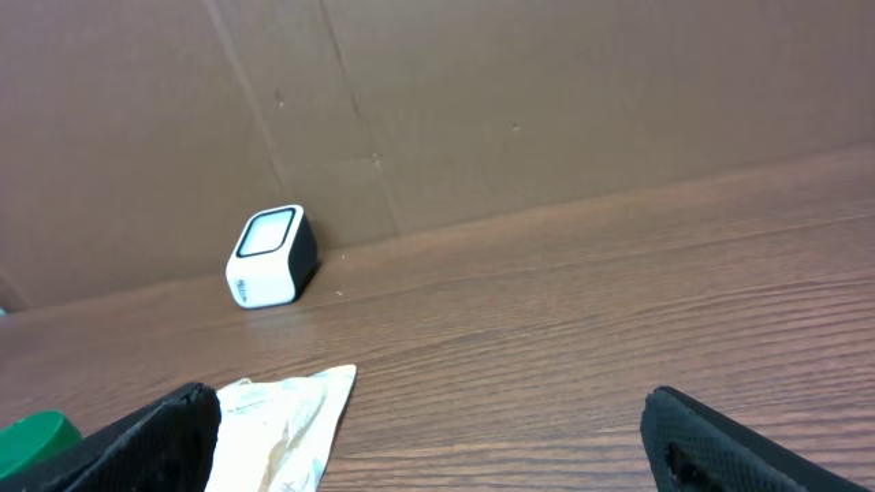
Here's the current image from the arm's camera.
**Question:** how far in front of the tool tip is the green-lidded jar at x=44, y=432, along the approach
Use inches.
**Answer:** Looks like 5.7 in.

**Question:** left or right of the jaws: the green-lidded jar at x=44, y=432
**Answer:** Easy: left.

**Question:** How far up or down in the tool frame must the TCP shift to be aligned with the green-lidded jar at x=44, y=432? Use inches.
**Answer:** The gripper should go 6.6 in down.

